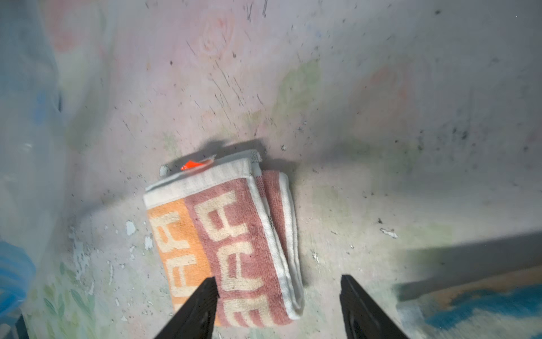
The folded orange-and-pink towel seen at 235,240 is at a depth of 6.3 inches.
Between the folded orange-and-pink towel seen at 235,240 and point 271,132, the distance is 3.6 inches.
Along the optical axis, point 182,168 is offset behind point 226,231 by 1.4 inches.
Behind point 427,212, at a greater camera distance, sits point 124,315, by 6.1 inches.
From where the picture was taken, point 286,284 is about 6.0 inches away.
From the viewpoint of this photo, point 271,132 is 6.4 inches away.
